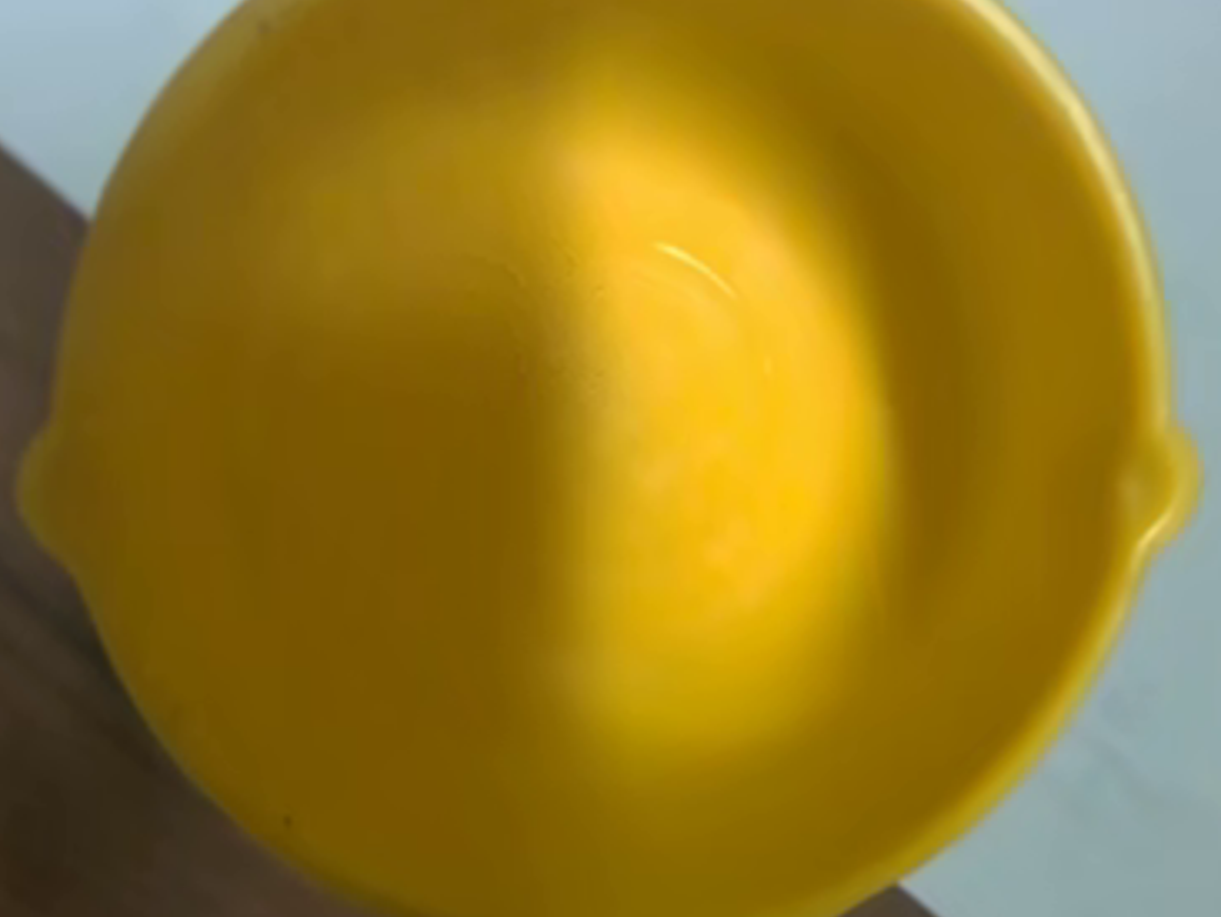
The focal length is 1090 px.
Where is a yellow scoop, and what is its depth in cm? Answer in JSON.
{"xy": [612, 468], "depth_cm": 8.6}
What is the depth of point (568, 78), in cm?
8.1
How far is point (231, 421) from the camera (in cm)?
8.3
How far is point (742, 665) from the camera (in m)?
0.089
